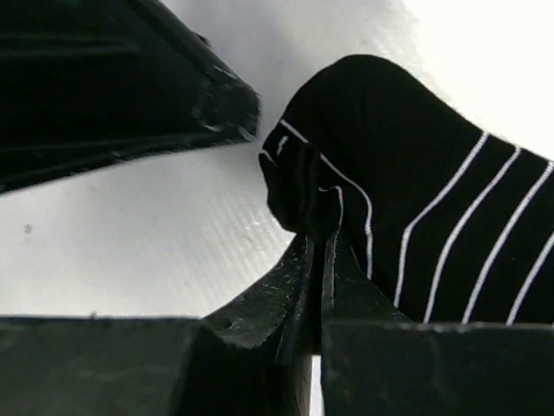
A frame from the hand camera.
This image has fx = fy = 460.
[INFO] the fabric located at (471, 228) from gripper fingertips (centimeters): 5
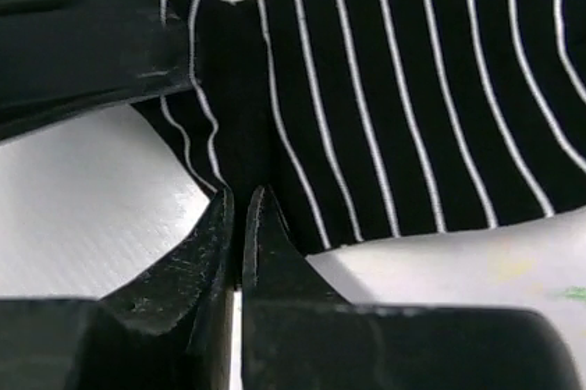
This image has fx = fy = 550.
[INFO] the fabric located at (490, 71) from gripper fingertips (centimeters): 7
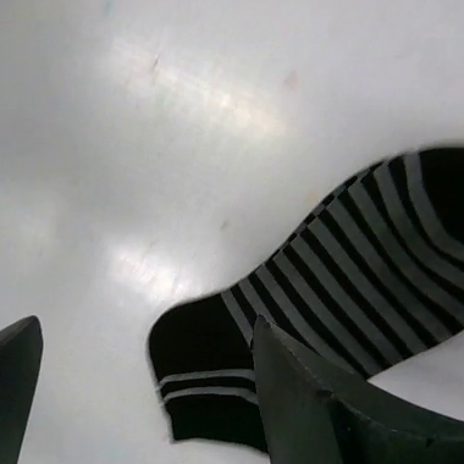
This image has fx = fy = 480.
[INFO] the striped sock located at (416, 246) from gripper fingertips (centimeters): 14
